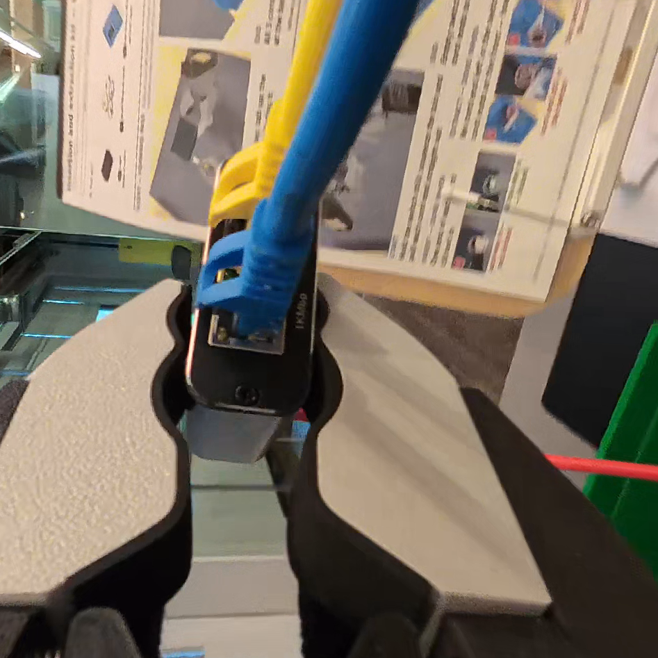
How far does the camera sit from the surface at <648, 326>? 20.5 in
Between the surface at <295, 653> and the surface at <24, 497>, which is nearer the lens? the surface at <24, 497>
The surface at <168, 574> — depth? 2.8 in
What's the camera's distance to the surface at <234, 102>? 15.7 in
